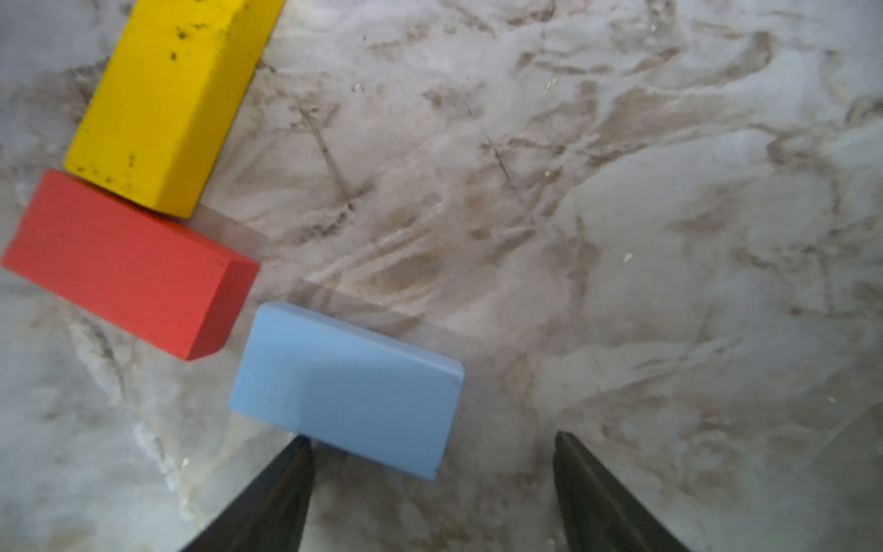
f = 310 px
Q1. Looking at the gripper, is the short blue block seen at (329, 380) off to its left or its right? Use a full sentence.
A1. To bring the tool in line with the short blue block seen at (329, 380), nudge it left.

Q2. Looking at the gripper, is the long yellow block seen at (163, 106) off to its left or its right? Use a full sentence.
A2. To bring the tool in line with the long yellow block seen at (163, 106), nudge it left.

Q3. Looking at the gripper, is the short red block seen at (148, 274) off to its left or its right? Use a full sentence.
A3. To bring the tool in line with the short red block seen at (148, 274), nudge it left.

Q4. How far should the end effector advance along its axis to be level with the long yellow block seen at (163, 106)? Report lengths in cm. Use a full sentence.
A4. In the pointing direction, the distance still to close between the jaws and the long yellow block seen at (163, 106) is 3.6 cm.

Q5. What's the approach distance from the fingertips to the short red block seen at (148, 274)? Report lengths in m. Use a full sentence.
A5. To be level with the short red block seen at (148, 274), the gripper must still advance 0.013 m.

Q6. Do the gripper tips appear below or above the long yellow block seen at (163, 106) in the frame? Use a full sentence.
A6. The gripper tips appear below the long yellow block seen at (163, 106) in the frame.

